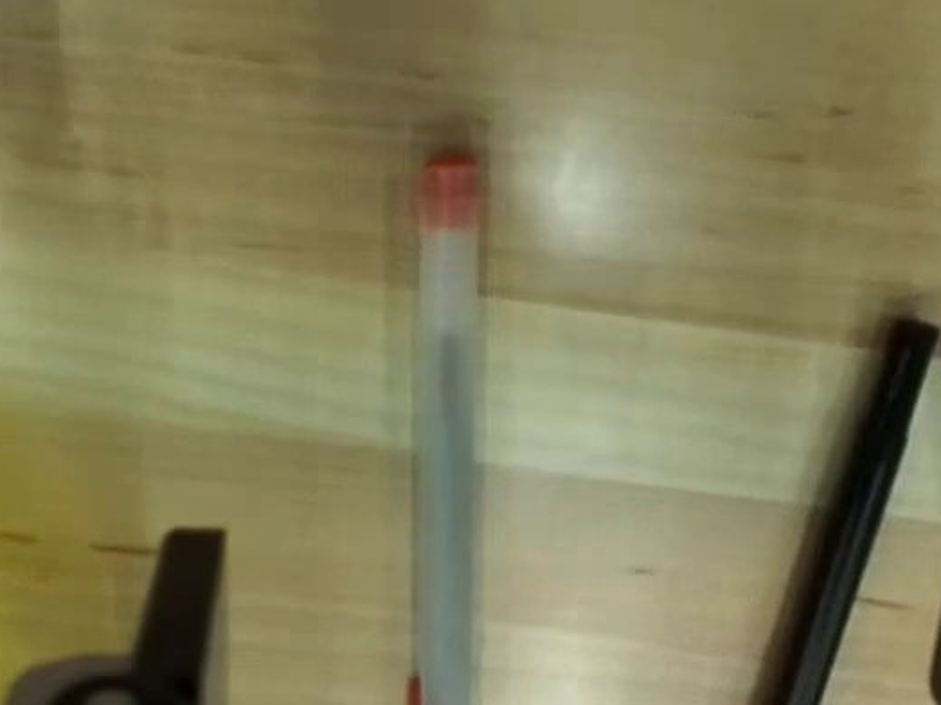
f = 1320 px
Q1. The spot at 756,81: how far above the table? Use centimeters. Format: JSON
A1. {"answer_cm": 0.0}

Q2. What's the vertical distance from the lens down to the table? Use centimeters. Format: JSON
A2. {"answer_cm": 19.7}

